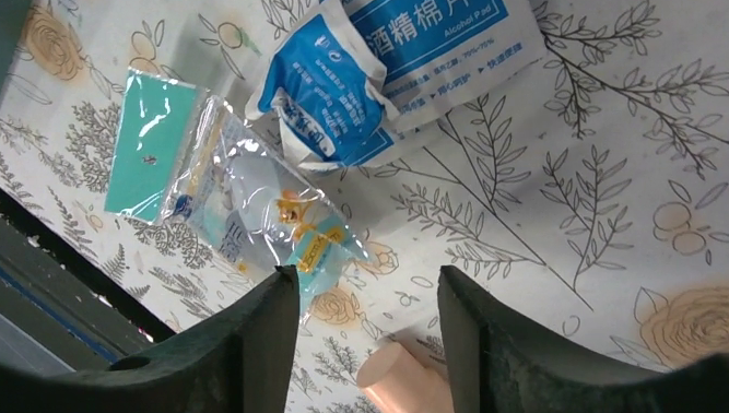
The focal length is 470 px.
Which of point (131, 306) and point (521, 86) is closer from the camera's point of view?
point (521, 86)

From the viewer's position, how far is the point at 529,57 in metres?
0.12

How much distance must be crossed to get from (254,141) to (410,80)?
5.7cm

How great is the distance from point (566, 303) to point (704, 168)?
62 millimetres

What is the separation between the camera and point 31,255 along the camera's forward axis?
0.919 feet

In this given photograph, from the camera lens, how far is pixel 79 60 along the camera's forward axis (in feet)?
0.58

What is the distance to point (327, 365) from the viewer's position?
236 mm

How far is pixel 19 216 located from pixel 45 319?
0.308ft

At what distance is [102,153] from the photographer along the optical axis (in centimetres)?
20.3

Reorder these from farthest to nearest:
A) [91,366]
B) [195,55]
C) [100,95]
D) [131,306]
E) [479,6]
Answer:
[91,366], [131,306], [100,95], [195,55], [479,6]

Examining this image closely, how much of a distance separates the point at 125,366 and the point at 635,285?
144mm

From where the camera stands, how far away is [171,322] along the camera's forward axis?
268 mm

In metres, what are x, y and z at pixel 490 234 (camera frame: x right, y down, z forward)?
(0.042, 0.009, 0.156)

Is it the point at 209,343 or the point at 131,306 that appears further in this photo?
the point at 131,306

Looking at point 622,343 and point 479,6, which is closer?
point 479,6

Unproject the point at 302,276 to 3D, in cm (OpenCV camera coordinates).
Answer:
(-2.2, 2.5, 16.9)

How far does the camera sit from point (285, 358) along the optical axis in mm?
122

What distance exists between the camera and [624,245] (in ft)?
0.46

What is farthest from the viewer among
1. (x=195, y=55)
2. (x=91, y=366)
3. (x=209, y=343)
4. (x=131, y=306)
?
(x=91, y=366)

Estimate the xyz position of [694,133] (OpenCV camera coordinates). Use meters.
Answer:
(0.083, -0.018, 0.117)

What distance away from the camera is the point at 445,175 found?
0.489 ft

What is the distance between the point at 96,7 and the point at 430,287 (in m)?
0.15

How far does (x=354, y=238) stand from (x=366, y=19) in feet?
0.23
